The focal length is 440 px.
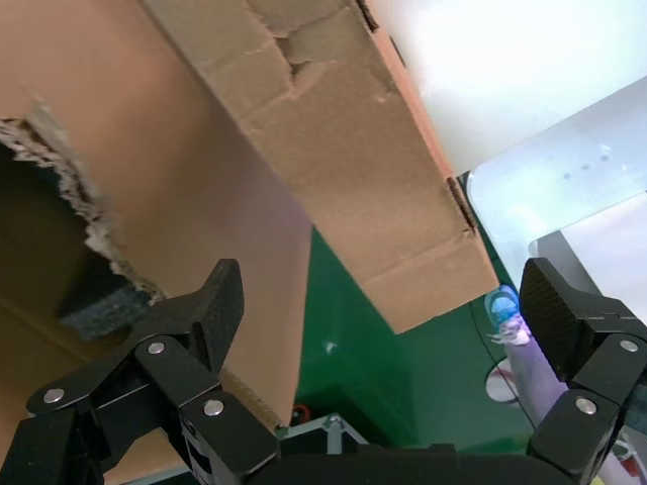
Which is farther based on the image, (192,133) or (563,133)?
(563,133)

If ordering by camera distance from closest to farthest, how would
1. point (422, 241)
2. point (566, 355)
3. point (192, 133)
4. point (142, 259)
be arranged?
1. point (566, 355)
2. point (422, 241)
3. point (142, 259)
4. point (192, 133)

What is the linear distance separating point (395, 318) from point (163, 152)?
200mm

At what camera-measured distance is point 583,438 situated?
0.074 meters

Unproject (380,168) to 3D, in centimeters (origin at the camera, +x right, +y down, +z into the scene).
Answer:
(2.0, -2.6, 15.1)

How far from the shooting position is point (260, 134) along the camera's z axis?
14.3cm

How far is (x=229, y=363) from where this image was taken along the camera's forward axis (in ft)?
0.935

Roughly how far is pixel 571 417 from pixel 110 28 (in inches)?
13.38

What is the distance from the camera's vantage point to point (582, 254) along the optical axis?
31.84 inches

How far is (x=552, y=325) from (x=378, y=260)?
6.7 centimetres

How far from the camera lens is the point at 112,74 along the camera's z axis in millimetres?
283

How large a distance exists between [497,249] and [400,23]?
68.8cm

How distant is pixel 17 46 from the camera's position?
221 millimetres

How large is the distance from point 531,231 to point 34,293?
85.2cm

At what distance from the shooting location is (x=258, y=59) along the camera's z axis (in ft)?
0.428

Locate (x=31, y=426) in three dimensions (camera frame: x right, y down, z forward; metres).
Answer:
(-0.056, 0.036, 0.087)

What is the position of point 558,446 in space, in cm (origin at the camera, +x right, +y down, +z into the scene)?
(4.1, 3.5, 7.3)

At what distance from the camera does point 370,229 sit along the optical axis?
166mm

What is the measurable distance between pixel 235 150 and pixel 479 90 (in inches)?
8.79

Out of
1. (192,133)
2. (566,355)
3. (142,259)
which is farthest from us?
(192,133)

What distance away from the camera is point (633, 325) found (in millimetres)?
110

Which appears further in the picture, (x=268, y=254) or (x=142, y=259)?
(x=268, y=254)
